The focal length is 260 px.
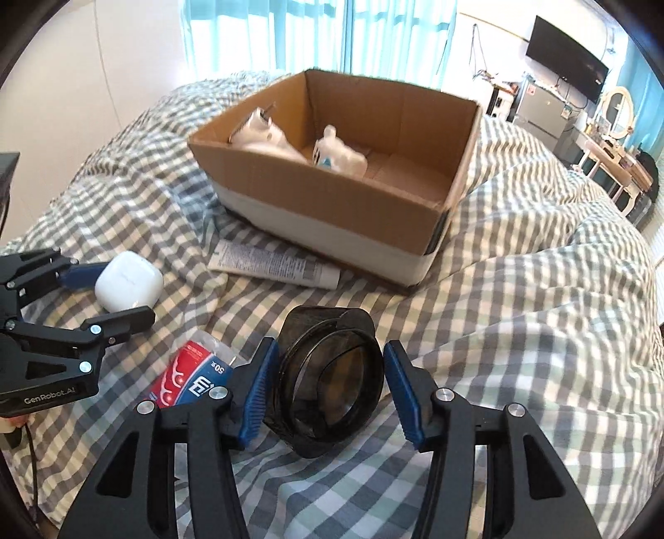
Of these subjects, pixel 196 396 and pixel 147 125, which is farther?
pixel 147 125

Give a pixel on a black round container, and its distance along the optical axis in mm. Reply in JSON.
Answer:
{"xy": [333, 383], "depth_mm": 109}

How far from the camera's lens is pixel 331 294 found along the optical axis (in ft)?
0.70

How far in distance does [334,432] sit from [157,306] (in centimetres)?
16.8

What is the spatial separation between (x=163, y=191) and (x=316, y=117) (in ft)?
0.72

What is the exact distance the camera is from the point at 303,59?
1.24m

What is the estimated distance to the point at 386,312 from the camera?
0.620 feet

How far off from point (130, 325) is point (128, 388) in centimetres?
5.6

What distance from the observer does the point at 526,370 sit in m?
0.11

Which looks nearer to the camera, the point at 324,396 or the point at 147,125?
the point at 324,396

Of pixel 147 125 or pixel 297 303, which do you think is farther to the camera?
pixel 147 125

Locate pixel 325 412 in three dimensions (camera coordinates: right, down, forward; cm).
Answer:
(-0.3, 6.1, 10.5)

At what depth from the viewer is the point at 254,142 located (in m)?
0.20

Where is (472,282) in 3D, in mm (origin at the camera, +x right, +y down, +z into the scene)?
(117, 3, 190)

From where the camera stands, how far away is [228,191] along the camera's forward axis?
204mm

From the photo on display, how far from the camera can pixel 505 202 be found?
245 millimetres

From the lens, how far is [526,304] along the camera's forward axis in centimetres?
15.3

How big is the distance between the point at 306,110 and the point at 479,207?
0.25 m
